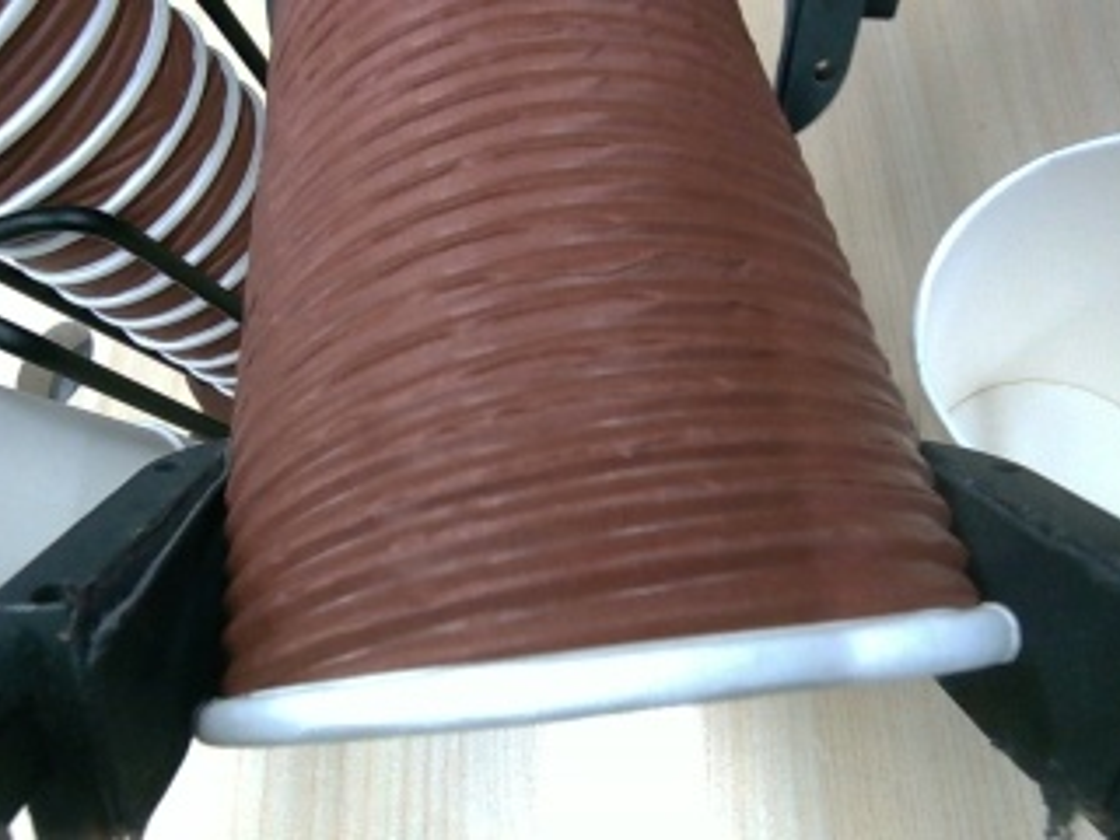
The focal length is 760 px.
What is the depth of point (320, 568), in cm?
6.3
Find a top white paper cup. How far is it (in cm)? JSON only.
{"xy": [1086, 302], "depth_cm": 16.8}
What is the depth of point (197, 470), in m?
0.083
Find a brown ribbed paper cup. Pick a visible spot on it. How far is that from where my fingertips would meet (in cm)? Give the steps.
Where the fingertips would meet: pixel (575, 471), depth ≈ 11.4 cm
Brown ribbed paper cup: pixel (586, 505), depth ≈ 5.7 cm
Forward = object depth − fingertip depth = 5.7 − 11.4 = -5.7 cm
Right of the fingertips ≈ -0.4 cm
Down from the fingertips ≈ -0.1 cm
Straight-line distance = √(forward² + right² + down²) = √((-5.7)² + (-0.4)² + (-0.1)²) = 5.7 cm
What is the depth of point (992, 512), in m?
0.073
